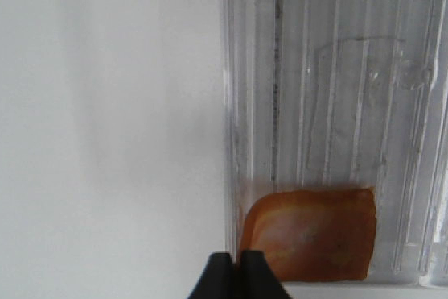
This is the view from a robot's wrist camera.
Looking down the gripper's axis, the fingertips are behind the slice by 4.6 centimetres.
